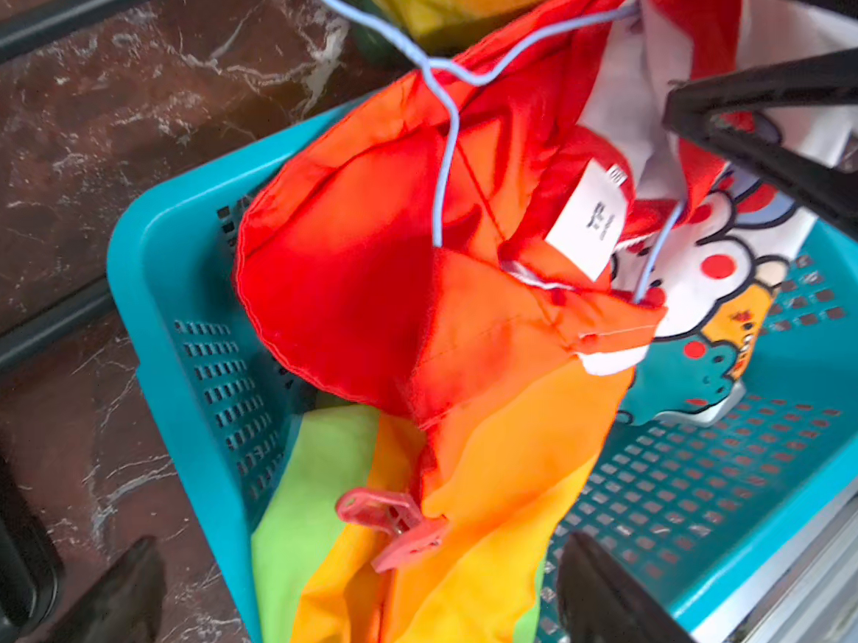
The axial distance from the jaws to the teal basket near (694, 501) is 12 cm.
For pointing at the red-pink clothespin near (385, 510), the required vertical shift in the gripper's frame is down.
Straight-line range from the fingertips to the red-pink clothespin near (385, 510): 9 cm.
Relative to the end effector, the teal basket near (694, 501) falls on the right.
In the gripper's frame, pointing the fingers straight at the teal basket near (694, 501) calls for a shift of 17 cm to the right and 13 cm down.
